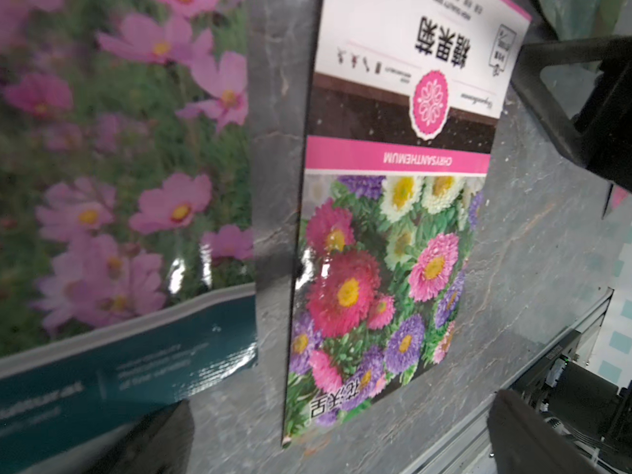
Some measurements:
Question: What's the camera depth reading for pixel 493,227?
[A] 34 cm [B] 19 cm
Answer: B

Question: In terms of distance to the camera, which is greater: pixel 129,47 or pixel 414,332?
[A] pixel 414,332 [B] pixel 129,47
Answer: A

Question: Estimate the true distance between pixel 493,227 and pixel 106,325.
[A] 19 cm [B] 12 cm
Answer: A

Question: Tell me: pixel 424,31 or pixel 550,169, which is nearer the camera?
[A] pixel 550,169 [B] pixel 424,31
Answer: B

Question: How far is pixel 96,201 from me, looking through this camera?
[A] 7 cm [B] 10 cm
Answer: A

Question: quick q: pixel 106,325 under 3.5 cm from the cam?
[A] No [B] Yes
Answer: A

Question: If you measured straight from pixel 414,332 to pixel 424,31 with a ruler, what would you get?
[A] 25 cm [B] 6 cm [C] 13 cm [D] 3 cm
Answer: C

